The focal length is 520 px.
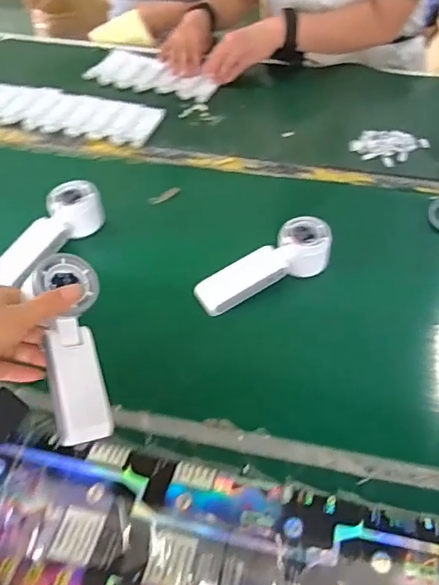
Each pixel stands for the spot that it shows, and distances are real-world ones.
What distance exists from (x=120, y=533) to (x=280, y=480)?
0.139m

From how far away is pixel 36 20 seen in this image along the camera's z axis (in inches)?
91.83

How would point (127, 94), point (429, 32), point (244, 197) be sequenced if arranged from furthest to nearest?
point (429, 32)
point (127, 94)
point (244, 197)

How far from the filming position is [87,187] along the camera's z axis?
67.6 centimetres

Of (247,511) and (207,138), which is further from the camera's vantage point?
(207,138)

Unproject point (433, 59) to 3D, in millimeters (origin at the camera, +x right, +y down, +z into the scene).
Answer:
(936, -1021, 2190)

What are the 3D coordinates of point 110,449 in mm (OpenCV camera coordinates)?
(-97, 141, 479)

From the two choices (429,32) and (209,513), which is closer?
(209,513)

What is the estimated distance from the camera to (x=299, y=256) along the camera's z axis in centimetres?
60.6

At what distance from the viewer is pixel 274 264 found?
0.605 m

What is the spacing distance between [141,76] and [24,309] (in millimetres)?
633

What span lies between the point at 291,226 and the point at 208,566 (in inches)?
14.43

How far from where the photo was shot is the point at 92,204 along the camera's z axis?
2.211ft

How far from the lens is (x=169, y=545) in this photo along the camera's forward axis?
0.427 metres

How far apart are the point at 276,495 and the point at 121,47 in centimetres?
88.7

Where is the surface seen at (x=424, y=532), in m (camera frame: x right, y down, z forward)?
(0.168, 0.197, 0.420)

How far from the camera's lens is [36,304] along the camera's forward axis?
0.451 metres

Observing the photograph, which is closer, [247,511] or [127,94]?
[247,511]

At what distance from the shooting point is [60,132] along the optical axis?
825 millimetres

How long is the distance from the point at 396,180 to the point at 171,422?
47.0 cm

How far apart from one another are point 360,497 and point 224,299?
0.252 meters

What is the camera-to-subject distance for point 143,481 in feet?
1.501

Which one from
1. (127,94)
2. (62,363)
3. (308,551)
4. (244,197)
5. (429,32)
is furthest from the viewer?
(429,32)
